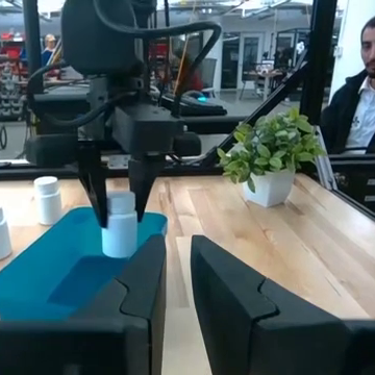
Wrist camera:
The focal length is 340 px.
How much is the width of the white pill bottle @ (119, 227)?
1: 11 cm 2: 2 cm 3: 3 cm 4: 6 cm
Answer: 3: 3 cm
In the real world, how long is the white pill bottle @ (119, 227)?
1: 7 cm 2: 5 cm 3: 17 cm 4: 11 cm
Answer: 1: 7 cm
For this image, determine the depth of the white pill bottle @ (119, 227).
1: 62 cm 2: 37 cm 3: 22 cm
Answer: 2: 37 cm
